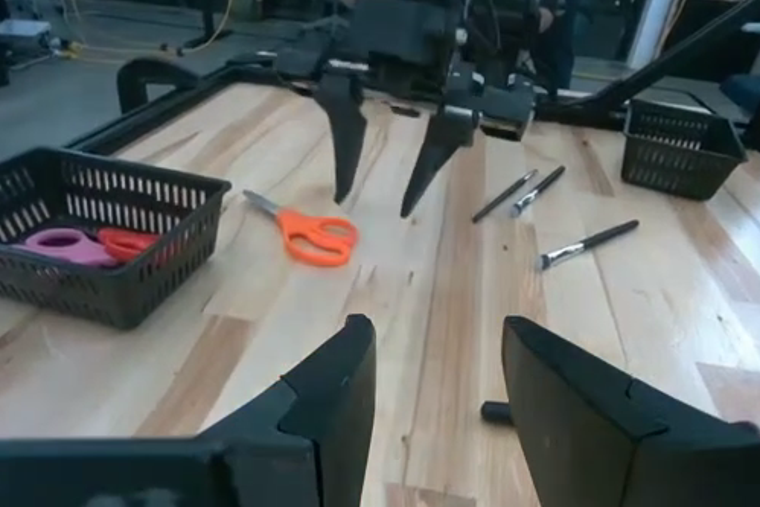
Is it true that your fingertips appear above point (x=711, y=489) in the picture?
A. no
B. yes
B.
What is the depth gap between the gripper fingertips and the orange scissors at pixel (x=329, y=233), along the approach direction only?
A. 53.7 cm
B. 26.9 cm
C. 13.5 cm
B.
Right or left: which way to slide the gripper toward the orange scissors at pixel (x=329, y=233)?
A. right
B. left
B.
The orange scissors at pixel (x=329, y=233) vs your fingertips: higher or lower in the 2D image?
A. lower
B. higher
B.
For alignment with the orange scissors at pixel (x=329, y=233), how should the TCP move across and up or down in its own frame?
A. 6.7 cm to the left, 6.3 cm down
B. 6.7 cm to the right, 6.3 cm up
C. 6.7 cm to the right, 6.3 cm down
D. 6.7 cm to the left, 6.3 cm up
A.
